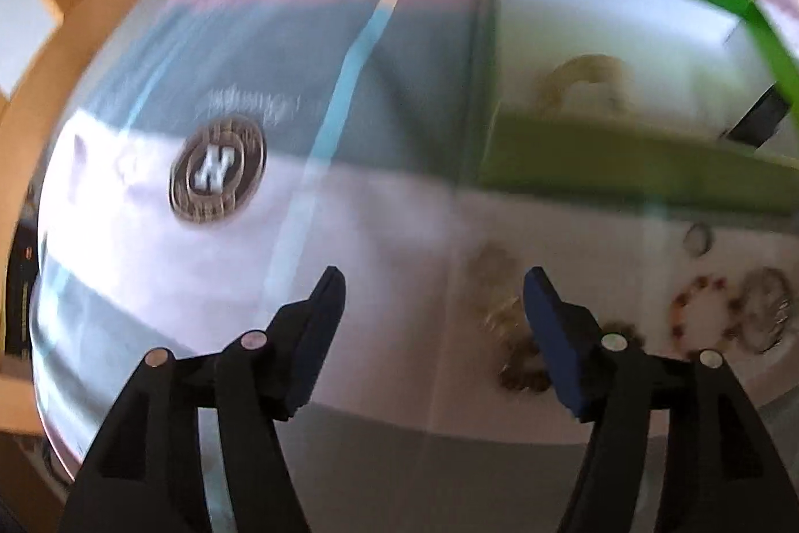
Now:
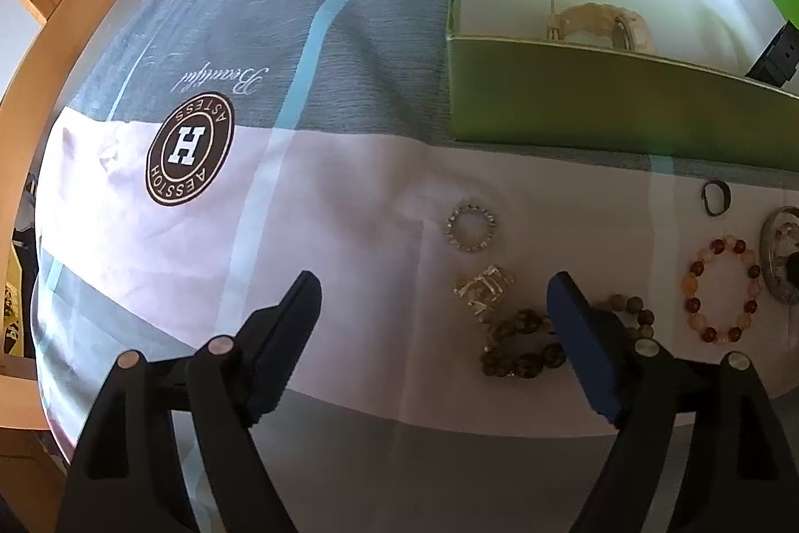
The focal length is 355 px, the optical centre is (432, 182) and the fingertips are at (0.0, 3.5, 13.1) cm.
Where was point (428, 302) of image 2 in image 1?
[455, 328]
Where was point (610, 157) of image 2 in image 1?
[611, 202]
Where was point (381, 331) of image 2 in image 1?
[412, 352]
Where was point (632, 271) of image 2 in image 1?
[626, 301]
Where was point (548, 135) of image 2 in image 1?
[561, 185]
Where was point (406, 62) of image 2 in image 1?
[435, 109]
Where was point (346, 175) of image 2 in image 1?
[380, 213]
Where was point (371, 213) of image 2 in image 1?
[403, 249]
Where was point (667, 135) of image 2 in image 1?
[661, 188]
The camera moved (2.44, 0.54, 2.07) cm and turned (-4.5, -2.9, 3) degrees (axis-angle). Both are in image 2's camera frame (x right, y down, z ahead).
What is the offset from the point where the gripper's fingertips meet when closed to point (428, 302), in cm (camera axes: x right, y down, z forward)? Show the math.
Same point in image 1: (455, 328)
Lens distortion: small
Without the rotation = (455, 328) rotated by (4.5, 2.9, -3) degrees = (479, 295)
Disparity in x = 479 − 428 = 51 px
Pixels from centre = 479 − 432 = 47 px
Depth = (focal length × move right − pixels from centre × move ahead) / disparity = (355 × 2.44 − 47 × 2.07) / 51 = (866.2 − 97.29) / 51 = 768.91 / 51 = 15.1 cm
Right of the camera ≈ -0.2 cm
Down from the camera ≈ 5.3 cm
Offset = (right, down, depth) − fingertips = (-0.2, 5.3, 15.1) − (0.0, 3.5, 13.1) = (-0.2, 1.8, 2.0) cm
Would the fingertips close on that exact spot? no
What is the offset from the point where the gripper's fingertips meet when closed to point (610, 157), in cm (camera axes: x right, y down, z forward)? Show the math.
Same point in image 1: (611, 202)
Lens distortion: too large to triangulate
Depth ≈ 16.3 cm
Right of the camera ≈ 9.0 cm
Down from the camera ≈ -1.2 cm
Offset = (right, down, depth) − fingertips = (9.0, -1.2, 16.3) − (0.0, 3.5, 13.1) = (9.0, -4.7, 3.2) cm
Would the fingertips close on that exact spot? no
